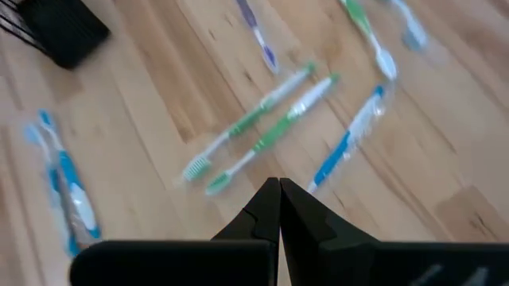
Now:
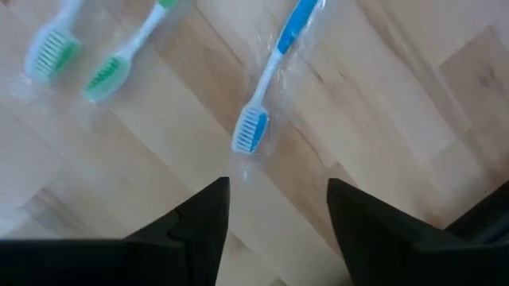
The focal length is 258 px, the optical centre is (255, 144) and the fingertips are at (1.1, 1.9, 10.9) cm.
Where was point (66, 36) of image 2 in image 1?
[206, 160]
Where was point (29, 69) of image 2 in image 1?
[184, 174]
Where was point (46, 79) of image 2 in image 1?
[190, 180]
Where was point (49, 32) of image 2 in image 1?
[199, 158]
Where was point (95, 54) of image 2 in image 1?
[217, 170]
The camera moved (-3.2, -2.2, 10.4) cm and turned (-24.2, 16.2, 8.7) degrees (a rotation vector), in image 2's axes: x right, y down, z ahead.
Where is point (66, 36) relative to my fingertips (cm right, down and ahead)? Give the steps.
Same point in image 1: (206, 160)
Lens distortion: too large to triangulate
Depth by eye ≈ 13.4 cm
Right of the camera = (x − centre x) × depth ÷ focal length = (66 − 255) × 13.4 ÷ 258 = -9.8 cm
Down from the camera = (y − centre y) × depth ÷ focal length = (36 − 144) × 13.4 ÷ 258 = -5.6 cm
Offset = (right, down, depth) − fingertips = (-9.8, -5.6, 13.4) − (1.1, 1.9, 10.9) = (-10.9, -7.5, 2.5) cm
Would the fingertips close on that exact spot? no
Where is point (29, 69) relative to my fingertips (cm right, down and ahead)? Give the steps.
Same point in image 1: (184, 174)
Lens distortion: too large to triangulate
Depth by eye ≈ 13.6 cm
Right of the camera ≈ -12.1 cm
Down from the camera ≈ -4.0 cm
Offset = (right, down, depth) − fingertips = (-12.1, -4.0, 13.6) − (1.1, 1.9, 10.9) = (-13.2, -5.9, 2.7) cm
Would the fingertips close on that exact spot? no
